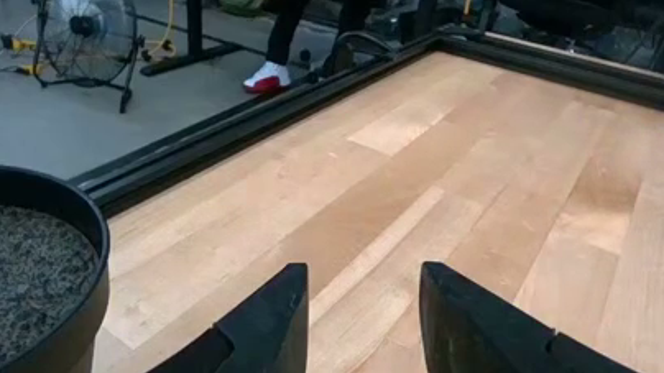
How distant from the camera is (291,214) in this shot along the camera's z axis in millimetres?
385

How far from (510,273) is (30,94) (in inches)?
111.45

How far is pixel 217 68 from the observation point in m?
3.194

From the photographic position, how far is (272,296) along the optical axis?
8.5 centimetres

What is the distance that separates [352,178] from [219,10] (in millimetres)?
3883

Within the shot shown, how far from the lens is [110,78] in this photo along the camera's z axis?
2.691 metres

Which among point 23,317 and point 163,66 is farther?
point 163,66

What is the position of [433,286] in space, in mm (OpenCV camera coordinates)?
(18, 18, 94)

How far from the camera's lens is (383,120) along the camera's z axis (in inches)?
21.30

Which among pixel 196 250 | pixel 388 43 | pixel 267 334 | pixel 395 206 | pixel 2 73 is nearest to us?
pixel 267 334

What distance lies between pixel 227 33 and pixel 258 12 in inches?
11.95

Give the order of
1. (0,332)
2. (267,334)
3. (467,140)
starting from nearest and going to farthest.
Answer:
(267,334)
(0,332)
(467,140)

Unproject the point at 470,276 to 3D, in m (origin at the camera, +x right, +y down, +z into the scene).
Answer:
(0.089, 0.058, 0.347)

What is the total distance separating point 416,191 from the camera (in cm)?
43.2

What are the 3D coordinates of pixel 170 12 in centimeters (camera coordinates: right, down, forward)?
(-108.5, -116.5, 350.9)

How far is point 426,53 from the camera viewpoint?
0.763 metres

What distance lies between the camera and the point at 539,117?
0.596m

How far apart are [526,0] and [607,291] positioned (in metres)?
2.583

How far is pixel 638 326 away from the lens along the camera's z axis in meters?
0.324

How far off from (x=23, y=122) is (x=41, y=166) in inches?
17.92

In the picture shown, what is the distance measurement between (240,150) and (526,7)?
2535mm

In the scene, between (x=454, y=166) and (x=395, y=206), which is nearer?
(x=395, y=206)

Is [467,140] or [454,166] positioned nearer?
[454,166]
